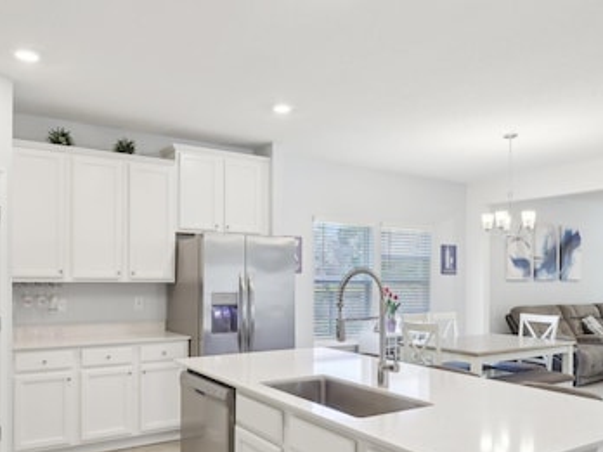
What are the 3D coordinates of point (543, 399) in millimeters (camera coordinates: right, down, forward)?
(949, 690, 2084)

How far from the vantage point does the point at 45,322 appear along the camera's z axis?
13.5 ft

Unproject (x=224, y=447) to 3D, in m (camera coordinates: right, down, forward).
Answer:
(-0.37, 1.07, 2.42)

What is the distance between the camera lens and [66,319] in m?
4.21

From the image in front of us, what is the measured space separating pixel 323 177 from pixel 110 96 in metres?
2.71

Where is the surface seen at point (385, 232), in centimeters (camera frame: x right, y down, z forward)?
(101, 11, 654)

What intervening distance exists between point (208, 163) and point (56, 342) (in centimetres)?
199

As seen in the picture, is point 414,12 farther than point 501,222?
No

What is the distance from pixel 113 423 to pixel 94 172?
78.1 inches

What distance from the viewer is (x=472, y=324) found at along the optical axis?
720 cm

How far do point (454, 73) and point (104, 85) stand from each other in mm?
2343

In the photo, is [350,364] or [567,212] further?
[567,212]

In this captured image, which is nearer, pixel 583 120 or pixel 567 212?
pixel 583 120

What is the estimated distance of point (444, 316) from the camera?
5.71 metres

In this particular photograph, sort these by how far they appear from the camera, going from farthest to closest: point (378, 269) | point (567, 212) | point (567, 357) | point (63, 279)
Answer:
point (567, 212), point (378, 269), point (567, 357), point (63, 279)

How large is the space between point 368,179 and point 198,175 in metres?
2.43

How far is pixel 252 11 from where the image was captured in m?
2.72

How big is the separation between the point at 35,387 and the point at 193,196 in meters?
2.00

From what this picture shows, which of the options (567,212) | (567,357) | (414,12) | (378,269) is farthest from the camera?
(567,212)

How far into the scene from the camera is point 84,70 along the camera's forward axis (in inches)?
134

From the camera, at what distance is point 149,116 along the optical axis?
4350 mm

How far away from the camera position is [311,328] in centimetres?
564

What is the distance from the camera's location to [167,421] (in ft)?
13.5
